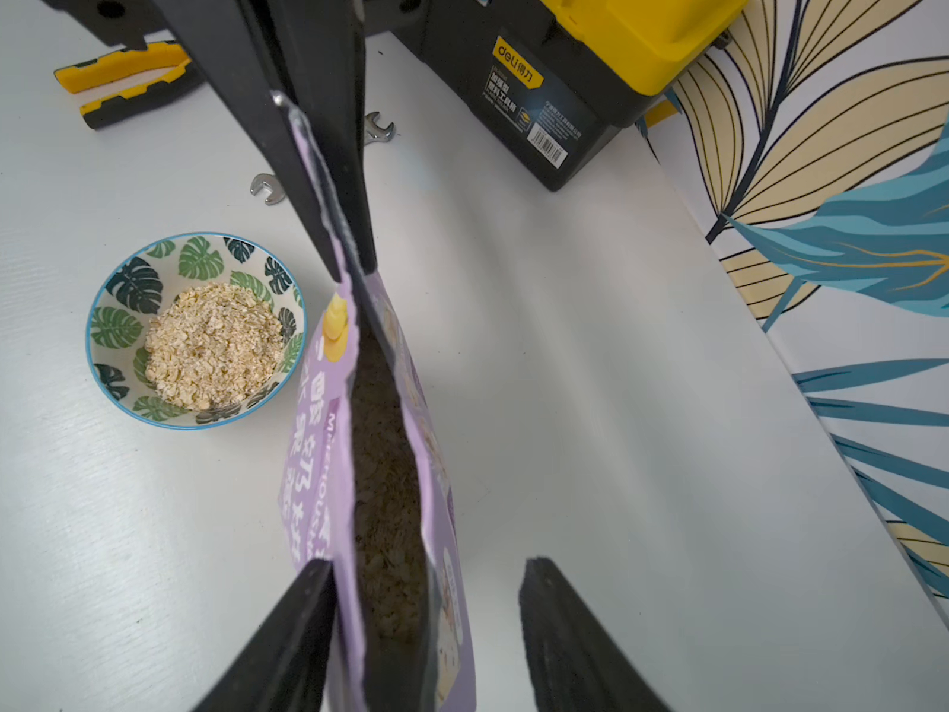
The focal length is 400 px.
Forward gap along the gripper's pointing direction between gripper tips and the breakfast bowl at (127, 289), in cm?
Something like 17.6 centimeters.
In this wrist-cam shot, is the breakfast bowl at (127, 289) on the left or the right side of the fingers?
Should be left.
